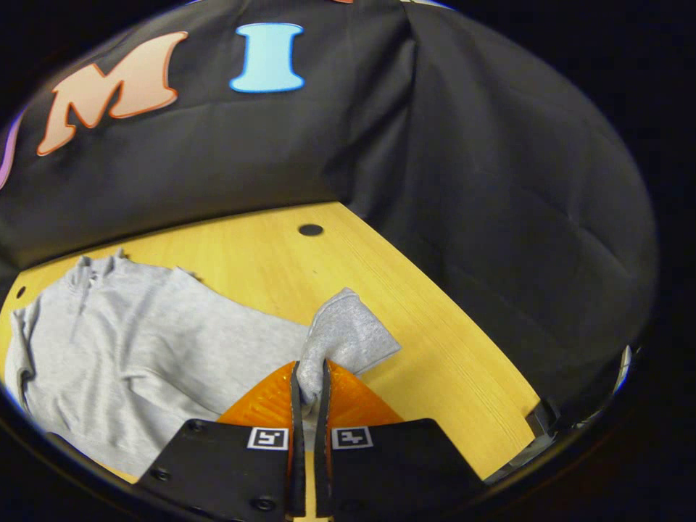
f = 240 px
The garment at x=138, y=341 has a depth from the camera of 17.4 centimeters.
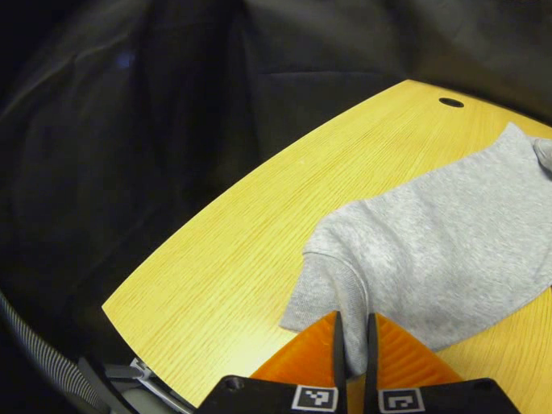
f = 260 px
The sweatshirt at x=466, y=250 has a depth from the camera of 14.8 centimeters.
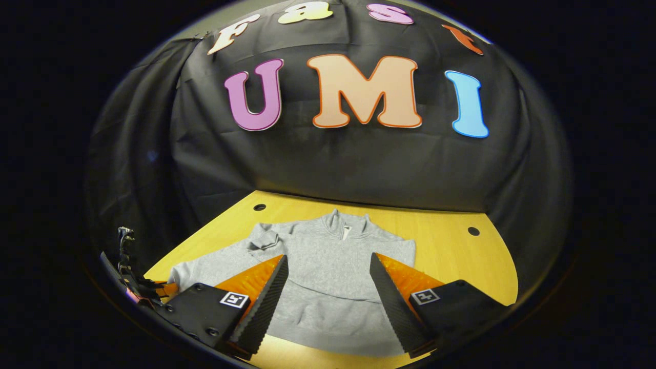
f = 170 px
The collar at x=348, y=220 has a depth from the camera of 53.6 centimeters.
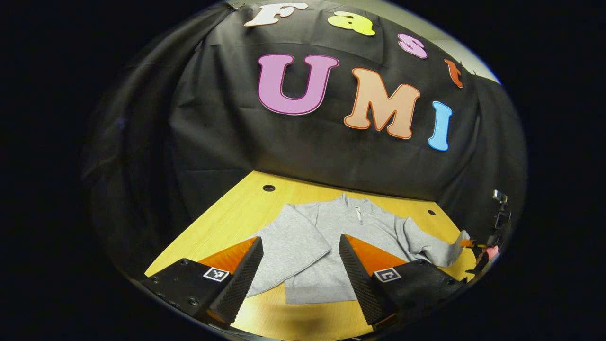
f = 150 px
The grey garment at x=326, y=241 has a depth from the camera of 37.5 centimeters.
